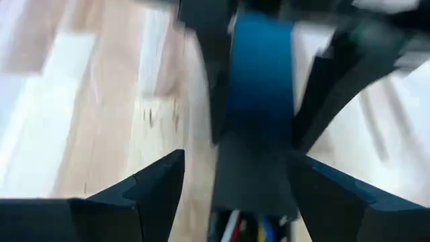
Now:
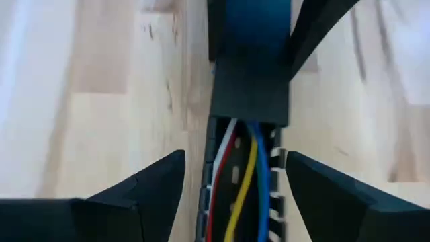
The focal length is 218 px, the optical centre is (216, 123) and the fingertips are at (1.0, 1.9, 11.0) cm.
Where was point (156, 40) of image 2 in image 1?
[156, 127]
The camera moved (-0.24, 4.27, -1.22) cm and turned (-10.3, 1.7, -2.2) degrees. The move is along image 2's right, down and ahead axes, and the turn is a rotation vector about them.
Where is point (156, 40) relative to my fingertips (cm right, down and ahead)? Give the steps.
Match in image 1: (156, 127)
Lens distortion: small
With the camera's turn undone = (156, 127) rotated by (10.3, -1.7, 2.2) degrees = (149, 85)
Shift in y = 85 - 40 = 45 px
Pixels from centre = 85 - 123 = -38 px
Depth = (focal length · move down - pixels from centre · move ahead) / shift = (218 · 4.27 - (-38) · (-1.22)) / 45 = (930.86 - 46.36) / 45 = 884.5 / 45 = 19.7 cm
Right of the camera = (x - centre x) · depth / focal length = (156 - 216) · 19.7 / 218 = -5.4 cm
Down from the camera = (y - centre y) · depth / focal length = (40 - 123) · 19.7 / 218 = -7.5 cm
Offset = (right, down, depth) - fingertips = (-5.4, -7.5, 19.7) - (1.0, 1.9, 11.0) = (-6.4, -9.4, 8.7) cm
Between the fingers? no
